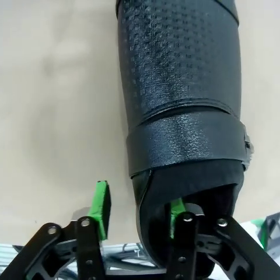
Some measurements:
### What is the depth value of the shoe located at [180, 88] (centimetres)? Just the number.
9.8

### How far from the camera would you say pixel [165, 78] is (centimetres)? Just the number.
10.0

### What's the z-distance of pixel [60, 135] from the camera (centimetres)? Just the number.
17.2

### What's the straight distance from pixel [60, 135] over to the shoe located at [180, 88] (centimetres)? Just the number.
11.6

